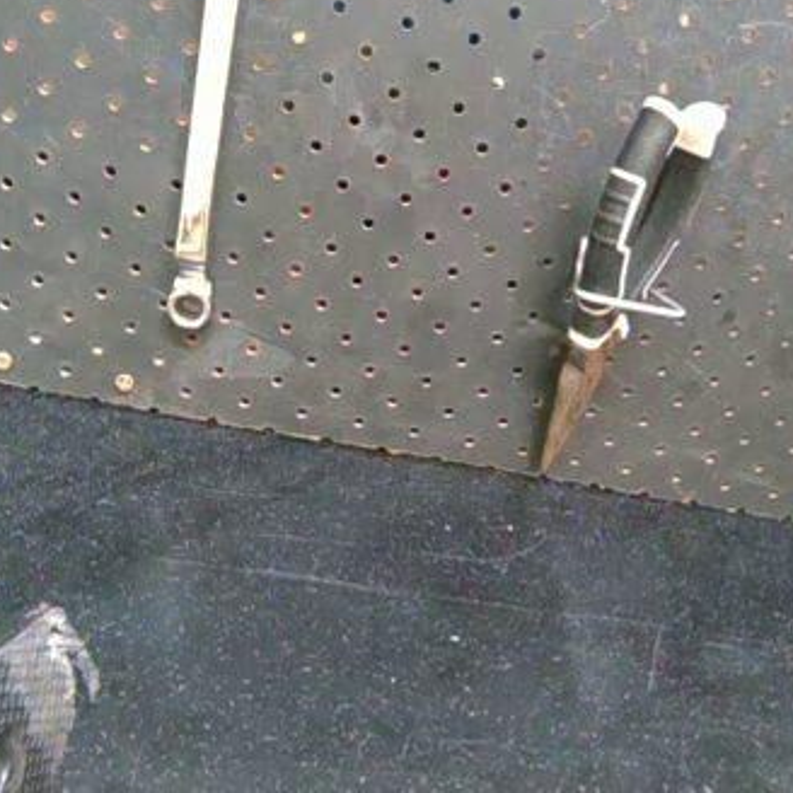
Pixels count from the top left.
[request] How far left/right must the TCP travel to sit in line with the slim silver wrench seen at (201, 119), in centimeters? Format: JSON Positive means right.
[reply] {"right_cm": -10.4}
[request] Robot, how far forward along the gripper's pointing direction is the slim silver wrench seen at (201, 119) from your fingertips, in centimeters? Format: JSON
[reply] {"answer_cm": 23.3}
